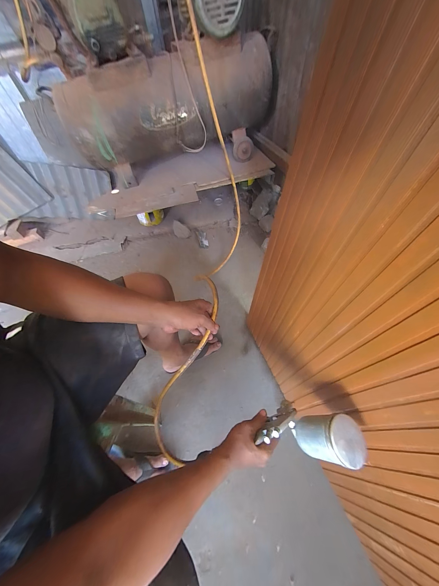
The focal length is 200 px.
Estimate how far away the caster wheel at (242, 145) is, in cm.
96.6
